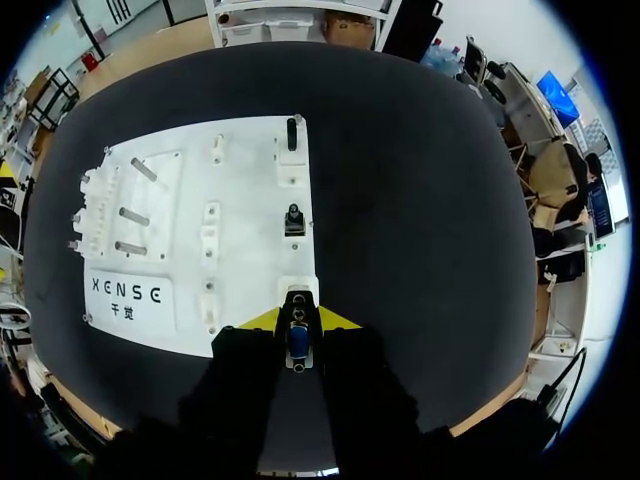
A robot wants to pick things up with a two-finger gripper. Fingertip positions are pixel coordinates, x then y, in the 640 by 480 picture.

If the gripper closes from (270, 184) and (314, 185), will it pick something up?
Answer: No

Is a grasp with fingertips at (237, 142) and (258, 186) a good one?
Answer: No

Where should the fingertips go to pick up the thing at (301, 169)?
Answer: [[270, 143], [313, 144]]

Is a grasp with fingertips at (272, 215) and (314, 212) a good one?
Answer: Yes

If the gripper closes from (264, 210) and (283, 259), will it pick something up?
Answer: No

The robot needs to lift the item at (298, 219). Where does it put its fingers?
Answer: [[272, 223], [317, 224]]

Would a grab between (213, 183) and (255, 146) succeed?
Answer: No

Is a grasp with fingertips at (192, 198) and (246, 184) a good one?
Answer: No

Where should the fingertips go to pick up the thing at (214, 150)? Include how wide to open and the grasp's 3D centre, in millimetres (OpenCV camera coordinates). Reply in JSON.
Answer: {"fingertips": [[207, 147], [232, 153]], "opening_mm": 33, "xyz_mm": [-94, -88, 197]}

